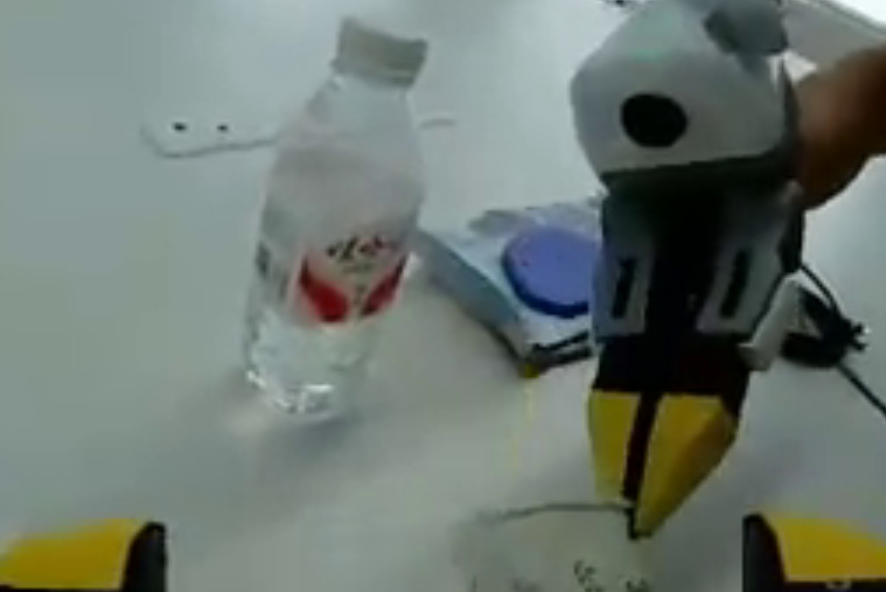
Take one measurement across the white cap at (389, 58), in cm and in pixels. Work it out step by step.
True size ≈ 3.2 cm
Edges: (336, 40), (422, 69)
Size in the image = √((422 − 336)² + (69 − 40)²) = 91 px
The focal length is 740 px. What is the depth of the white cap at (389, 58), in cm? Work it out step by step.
Distance from the camera = focal length × true size / size in the image = 740 × 3.2 / 91 = 26.0 cm
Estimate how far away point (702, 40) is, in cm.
23.7
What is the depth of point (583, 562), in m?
0.203
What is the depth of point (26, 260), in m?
0.345
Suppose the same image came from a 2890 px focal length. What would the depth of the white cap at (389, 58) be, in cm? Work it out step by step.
Distance from the camera = focal length × true size / size in the image = 2890 × 3.2 / 91 = 101.6 cm
